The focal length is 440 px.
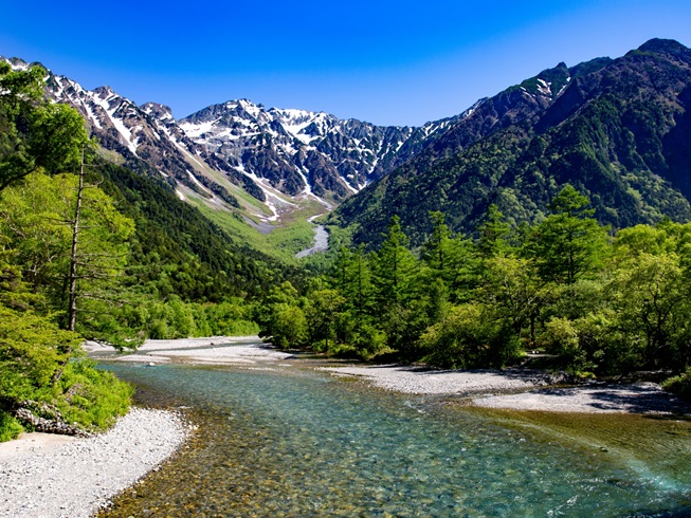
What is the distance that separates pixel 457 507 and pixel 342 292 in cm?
5673

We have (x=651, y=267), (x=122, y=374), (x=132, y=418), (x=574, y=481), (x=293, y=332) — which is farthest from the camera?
(x=293, y=332)

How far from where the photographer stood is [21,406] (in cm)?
1727

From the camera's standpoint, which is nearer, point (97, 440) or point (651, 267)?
point (97, 440)

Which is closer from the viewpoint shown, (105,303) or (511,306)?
(105,303)

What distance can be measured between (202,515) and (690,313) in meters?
31.3

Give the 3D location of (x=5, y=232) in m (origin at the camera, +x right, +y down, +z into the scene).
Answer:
(-20.10, -1.59, 25.48)

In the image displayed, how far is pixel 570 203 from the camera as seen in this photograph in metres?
45.2

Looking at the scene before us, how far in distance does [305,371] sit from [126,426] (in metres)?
24.6

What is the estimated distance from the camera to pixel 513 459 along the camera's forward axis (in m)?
16.0

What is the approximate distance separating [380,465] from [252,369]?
31.1 meters

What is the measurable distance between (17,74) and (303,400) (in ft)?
78.7

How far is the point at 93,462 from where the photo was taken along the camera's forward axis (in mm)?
14434

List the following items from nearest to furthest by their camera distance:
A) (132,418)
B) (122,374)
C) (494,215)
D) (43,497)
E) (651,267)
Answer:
(43,497)
(132,418)
(651,267)
(122,374)
(494,215)

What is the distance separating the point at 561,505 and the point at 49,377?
19120mm

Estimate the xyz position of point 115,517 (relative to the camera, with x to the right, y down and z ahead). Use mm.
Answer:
(-5736, 6464, 10840)

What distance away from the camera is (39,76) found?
23.1 m

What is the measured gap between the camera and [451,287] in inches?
2172

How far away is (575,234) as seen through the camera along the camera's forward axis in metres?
45.8

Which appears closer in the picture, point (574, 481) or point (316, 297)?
point (574, 481)

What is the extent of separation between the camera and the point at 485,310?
41129 millimetres

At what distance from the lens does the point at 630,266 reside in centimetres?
3767

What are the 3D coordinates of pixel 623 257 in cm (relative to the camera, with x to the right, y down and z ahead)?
(3300, -17, 5352)
